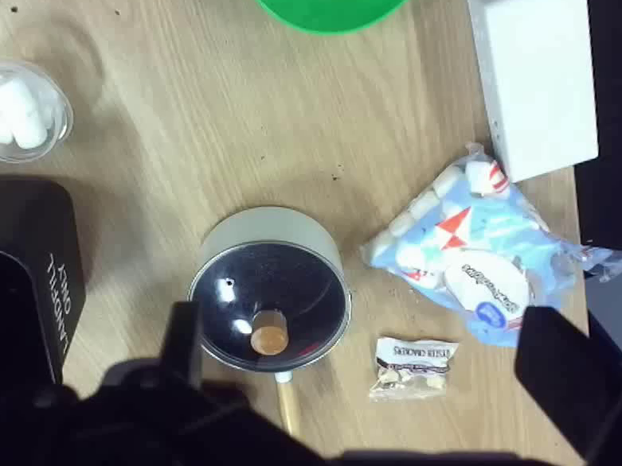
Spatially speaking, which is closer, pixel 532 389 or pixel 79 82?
pixel 532 389

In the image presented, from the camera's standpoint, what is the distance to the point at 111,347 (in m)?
0.722

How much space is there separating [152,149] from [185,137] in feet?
0.120

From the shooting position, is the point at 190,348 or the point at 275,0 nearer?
the point at 190,348

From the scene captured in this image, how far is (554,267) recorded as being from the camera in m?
0.613

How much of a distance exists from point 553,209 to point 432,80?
20.1cm

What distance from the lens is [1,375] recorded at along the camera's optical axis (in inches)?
21.97

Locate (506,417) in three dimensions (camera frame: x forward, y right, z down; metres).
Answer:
(0.824, 0.266, 0.254)

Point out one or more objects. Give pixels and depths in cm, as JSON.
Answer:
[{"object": "marked bin", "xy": [24, 218], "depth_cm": 50.5}]

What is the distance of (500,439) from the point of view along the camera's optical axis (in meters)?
0.846

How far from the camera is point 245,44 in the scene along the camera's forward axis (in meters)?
0.551

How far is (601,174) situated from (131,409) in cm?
165.6

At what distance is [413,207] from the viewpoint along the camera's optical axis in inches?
24.73

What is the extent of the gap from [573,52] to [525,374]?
43.5 centimetres

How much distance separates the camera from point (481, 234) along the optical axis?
1.938 feet

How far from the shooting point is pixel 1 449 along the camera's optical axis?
0.288 feet

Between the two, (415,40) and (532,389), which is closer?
(532,389)

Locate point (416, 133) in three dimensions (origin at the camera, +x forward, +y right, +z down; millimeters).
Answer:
(610, 106, -100)
